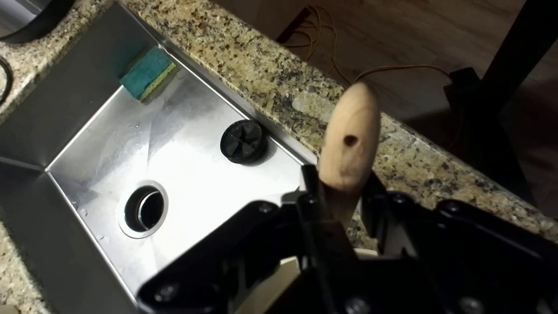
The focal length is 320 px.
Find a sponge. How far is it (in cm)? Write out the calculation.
Pixel: (148, 71)
Edges: (129, 91), (165, 55)
Apparent size = √((165 − 129)² + (91 − 55)²) = 51 px
Actual size ≈ 11.0 cm
Depth = focal length × actual size ÷ apparent size = 320 × 11.0 ÷ 51 = 69.0 cm
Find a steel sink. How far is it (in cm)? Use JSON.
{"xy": [187, 192], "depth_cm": 60.7}
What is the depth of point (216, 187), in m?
0.593
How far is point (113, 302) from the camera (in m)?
0.532
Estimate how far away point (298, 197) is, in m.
0.136
